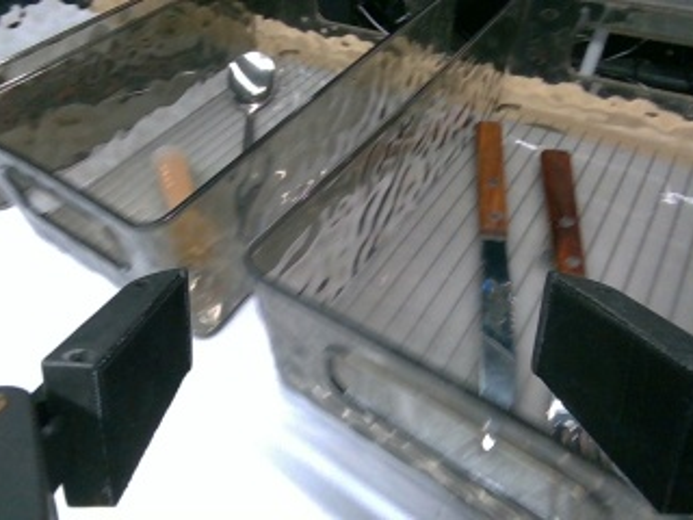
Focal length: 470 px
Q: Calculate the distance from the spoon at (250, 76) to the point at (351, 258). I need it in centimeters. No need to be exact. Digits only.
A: 19
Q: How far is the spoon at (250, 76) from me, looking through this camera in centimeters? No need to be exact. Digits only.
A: 34
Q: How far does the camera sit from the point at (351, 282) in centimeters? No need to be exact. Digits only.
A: 23
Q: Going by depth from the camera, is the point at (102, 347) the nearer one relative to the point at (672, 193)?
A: yes
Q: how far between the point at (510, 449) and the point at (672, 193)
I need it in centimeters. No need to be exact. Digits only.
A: 22
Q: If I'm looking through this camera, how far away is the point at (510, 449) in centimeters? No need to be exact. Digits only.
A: 12
